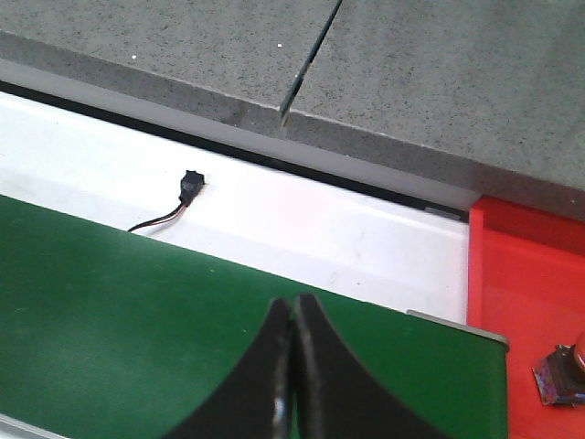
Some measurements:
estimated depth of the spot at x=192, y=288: 341 millimeters.
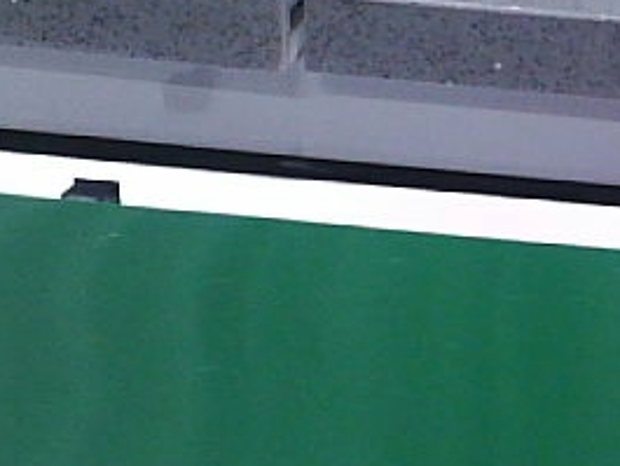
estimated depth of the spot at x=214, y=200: 560 millimeters.
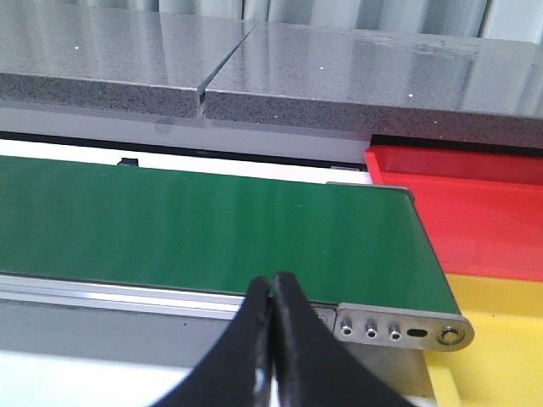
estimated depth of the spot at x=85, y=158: 554 millimeters.
